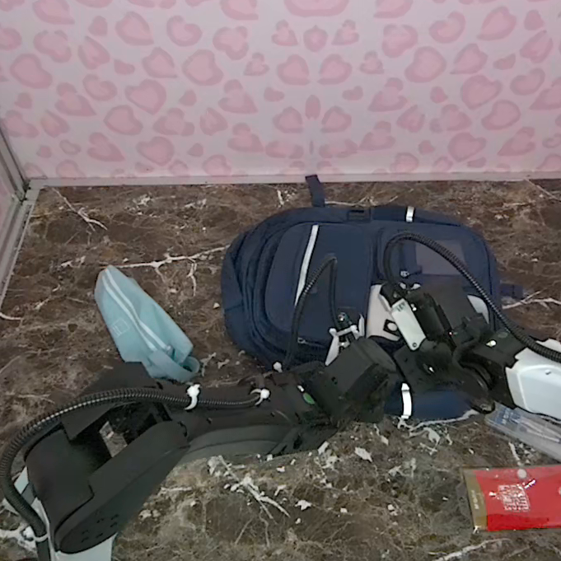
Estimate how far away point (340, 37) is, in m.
1.03
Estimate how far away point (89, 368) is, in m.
0.98
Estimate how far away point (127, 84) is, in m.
1.10
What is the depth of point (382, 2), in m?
0.99
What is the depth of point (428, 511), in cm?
83.5
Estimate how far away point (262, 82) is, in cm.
109.5
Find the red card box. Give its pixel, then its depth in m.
(501, 500), 0.835 m
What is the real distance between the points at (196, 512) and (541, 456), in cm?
49.2
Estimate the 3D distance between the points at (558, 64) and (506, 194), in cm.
26.2
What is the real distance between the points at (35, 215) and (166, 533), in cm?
65.5
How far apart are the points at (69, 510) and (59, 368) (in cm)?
55.2
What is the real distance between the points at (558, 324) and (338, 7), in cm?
63.4
